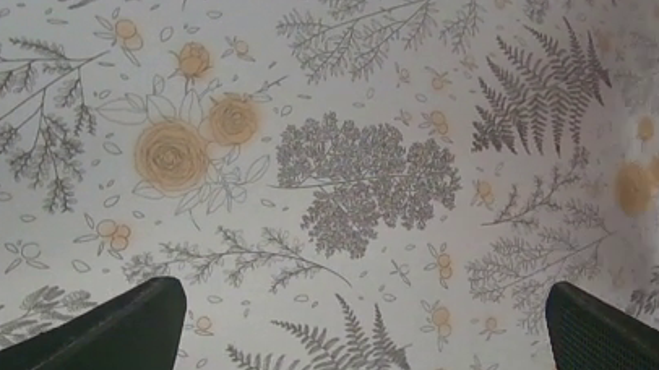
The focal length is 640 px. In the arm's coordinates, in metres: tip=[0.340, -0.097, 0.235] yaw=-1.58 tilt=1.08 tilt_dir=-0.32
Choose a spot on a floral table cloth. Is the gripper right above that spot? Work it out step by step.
Floral table cloth: at (351, 77)
Going straight down, the gripper lands at: (162, 291)
Offset right in the image ≈ 0.109 m
Offset up in the image ≈ 0.135 m
Image right, in the arm's axes = (cos(yaw), sin(yaw)) = (cos(-1.58), sin(-1.58)) = (-0.009, -1.000)
Image up, in the arm's axes = (-sin(yaw), cos(yaw)) = (1.000, -0.009)
Move = offset right × image right + offset up × image up = 0.109 × (-0.009, -1.000) + 0.135 × (1.000, -0.009) = (0.134, -0.110) m
Target = tip + move = (0.340, -0.097) + (0.134, -0.110) = (0.474, -0.207) m
Length of the move = √(0.134² + (-0.110)²) = 0.173 m
Lined up (within 0.02 m)? 0.173 ≥ 0.02, so no
